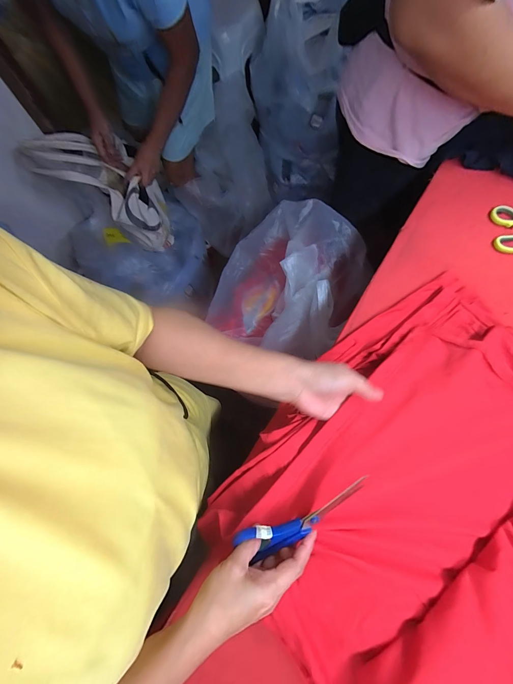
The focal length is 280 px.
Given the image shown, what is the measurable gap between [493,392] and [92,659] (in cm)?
48.5

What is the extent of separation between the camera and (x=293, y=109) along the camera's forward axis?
1046 millimetres

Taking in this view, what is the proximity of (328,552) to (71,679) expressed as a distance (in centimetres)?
27.2

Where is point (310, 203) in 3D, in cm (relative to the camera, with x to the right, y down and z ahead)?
(14.1, -36.0, 73.8)

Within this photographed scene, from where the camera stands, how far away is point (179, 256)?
1175 mm

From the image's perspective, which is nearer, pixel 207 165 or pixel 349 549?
pixel 349 549

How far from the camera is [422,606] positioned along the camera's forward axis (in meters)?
0.323

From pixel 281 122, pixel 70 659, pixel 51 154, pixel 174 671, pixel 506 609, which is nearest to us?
pixel 70 659

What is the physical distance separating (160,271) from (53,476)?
101.3cm

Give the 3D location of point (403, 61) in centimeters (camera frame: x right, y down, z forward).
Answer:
(24.1, -45.9, 46.5)

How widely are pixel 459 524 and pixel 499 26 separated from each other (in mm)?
602

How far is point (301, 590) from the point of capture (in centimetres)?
34.7

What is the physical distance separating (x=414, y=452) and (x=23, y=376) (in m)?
0.408

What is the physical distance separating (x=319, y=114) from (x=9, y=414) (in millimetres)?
1299

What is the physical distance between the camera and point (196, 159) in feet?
4.137

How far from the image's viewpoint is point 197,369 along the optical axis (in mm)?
352

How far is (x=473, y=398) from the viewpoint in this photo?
377 millimetres

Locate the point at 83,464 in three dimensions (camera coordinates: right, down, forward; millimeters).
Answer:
(-122, 86, 200)

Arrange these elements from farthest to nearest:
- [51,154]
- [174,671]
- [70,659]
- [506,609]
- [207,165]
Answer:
[207,165], [51,154], [506,609], [174,671], [70,659]

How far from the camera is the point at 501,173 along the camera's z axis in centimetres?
53.7

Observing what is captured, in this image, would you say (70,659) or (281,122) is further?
(281,122)

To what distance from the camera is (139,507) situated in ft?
0.754

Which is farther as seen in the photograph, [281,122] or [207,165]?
[207,165]
